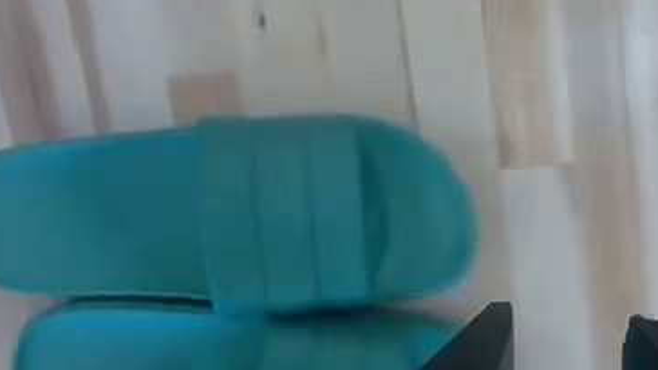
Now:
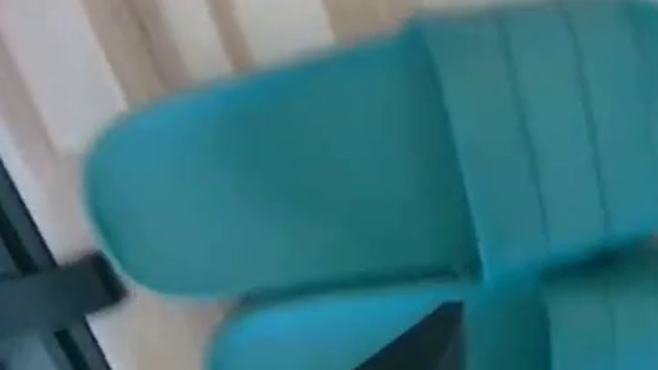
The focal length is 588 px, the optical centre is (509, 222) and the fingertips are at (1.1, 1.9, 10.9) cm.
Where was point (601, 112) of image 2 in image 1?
[320, 204]
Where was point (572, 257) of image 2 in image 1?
[287, 307]
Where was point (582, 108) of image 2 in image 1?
[306, 199]
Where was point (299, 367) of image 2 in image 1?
[88, 358]
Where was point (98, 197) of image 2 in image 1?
out of view
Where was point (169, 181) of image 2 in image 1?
[18, 203]
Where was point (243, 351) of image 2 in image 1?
[47, 337]
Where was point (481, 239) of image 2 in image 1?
[210, 281]
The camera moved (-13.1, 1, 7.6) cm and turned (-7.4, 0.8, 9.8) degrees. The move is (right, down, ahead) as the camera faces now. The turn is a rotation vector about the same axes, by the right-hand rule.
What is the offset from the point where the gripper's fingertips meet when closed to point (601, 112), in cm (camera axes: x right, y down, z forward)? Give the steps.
In image 1: (320, 204)
Lens distortion: small
Corrected for the turn = (320, 204) rotated by (7.4, -0.8, -9.8) degrees = (302, 161)
Shift in x = 302 - 601 = -299 px
Pixels from centre = 302 - 509 = -207 px
Depth = (focal length * move right - pixels from centre * move ahead) / shift = (588 * (-13.1) - (-207) * 7.6) / (-299) = (-7702.8 - (-1573.2)) / (-299) = -6129.6 / (-299) = 20.5 cm
Right of the camera = (x - centre x) * depth / focal length = (601 - 509) * 20.5 / 588 = 3.2 cm
Down from the camera = (y - centre y) * depth / focal length = (112 - 222) * 20.5 / 588 = -3.8 cm
Offset = (right, down, depth) - fingertips = (3.2, -3.8, 20.5) - (1.1, 1.9, 10.9) = (2.1, -5.7, 9.6) cm
Between the fingers? no
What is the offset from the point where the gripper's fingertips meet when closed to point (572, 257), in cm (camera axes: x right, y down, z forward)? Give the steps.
In image 1: (287, 307)
Lens distortion: small
Corrected for the turn = (287, 307) rotated by (7.4, -0.8, -9.8) degrees = (292, 268)
Shift in x = 292 - 572 = -280 px
Pixels from centre = 292 - 509 = -217 px
Depth = (focal length * move right - pixels from centre * move ahead) / shift = (588 * (-13.1) - (-217) * 7.6) / (-280) = (-7702.8 - (-1649.2)) / (-280) = -6053.6 / (-280) = 21.6 cm
Right of the camera = (x - centre x) * depth / focal length = (572 - 509) * 21.6 / 588 = 2.3 cm
Down from the camera = (y - centre y) * depth / focal length = (257 - 222) * 21.6 / 588 = 1.3 cm
Offset = (right, down, depth) - fingertips = (2.3, 1.3, 21.6) - (1.1, 1.9, 10.9) = (1.2, -0.6, 10.7) cm
Between the fingers? no
